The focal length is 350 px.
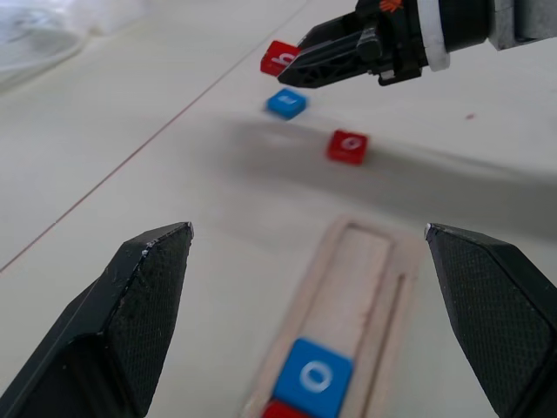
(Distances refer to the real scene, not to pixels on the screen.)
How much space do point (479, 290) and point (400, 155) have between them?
0.23 meters

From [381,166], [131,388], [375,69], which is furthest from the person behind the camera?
[381,166]

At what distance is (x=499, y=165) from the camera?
278 millimetres

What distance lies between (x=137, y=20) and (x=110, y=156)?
0.978 feet

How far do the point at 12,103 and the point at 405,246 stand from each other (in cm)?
40.8

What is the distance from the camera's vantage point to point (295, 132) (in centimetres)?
31.2

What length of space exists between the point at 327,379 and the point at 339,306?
0.04m

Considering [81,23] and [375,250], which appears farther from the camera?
[81,23]

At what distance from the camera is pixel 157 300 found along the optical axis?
0.249 feet

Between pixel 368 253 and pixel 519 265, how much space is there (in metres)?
0.15

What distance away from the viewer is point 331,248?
226 millimetres

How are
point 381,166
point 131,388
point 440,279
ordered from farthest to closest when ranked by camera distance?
point 381,166 > point 440,279 > point 131,388

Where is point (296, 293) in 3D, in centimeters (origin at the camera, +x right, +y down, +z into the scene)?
(1.1, 5.0, 20.8)

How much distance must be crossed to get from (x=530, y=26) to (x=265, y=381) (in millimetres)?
234

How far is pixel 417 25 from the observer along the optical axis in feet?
0.66

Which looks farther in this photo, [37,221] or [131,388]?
[37,221]

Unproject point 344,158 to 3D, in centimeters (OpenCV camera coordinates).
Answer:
(5.4, -4.2, 28.2)

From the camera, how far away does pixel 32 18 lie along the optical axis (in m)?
0.38

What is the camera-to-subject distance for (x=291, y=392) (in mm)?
164

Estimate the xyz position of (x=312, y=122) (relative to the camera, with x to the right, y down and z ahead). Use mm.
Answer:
(32, -83, 323)

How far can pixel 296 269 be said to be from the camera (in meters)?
0.22

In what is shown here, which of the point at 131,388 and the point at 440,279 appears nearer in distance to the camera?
the point at 131,388

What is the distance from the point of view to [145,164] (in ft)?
0.94
